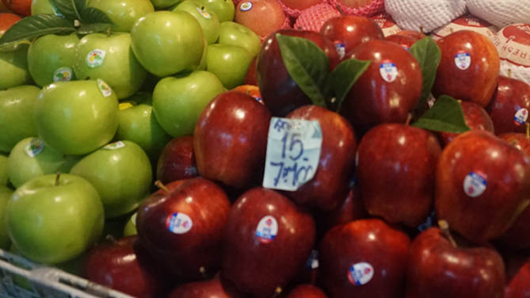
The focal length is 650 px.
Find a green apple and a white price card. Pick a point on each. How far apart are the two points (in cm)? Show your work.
Green apple: at (55, 218), depth ≈ 49.8 cm
White price card: at (291, 153), depth ≈ 46.4 cm
Difference in the image plane ≈ 19.4 cm
Depth difference = 49.8 - 46.4 = 3.4 cm
Distance = √(difference in the image plane² + depth difference²) = √(19.4² + 3.4²) = 19.7 cm
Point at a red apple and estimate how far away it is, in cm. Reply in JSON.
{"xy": [482, 185], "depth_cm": 43.9}
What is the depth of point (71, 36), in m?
0.636
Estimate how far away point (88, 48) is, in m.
0.610
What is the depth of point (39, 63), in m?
0.627
